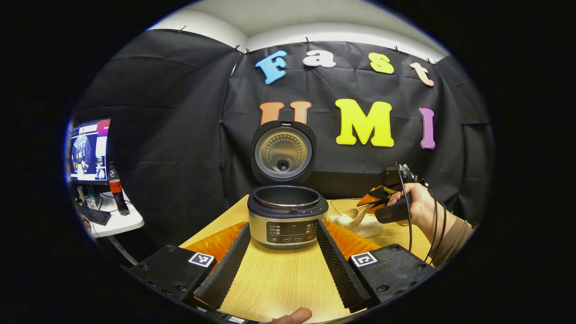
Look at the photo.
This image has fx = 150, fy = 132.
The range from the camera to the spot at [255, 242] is 13 in.
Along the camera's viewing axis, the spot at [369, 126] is 25 in out.
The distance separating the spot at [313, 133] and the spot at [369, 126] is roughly 17 in.
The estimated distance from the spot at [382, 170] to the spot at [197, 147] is 42 in.
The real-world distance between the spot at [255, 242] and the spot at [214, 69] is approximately 46 in.
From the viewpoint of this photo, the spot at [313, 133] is 17 in away.
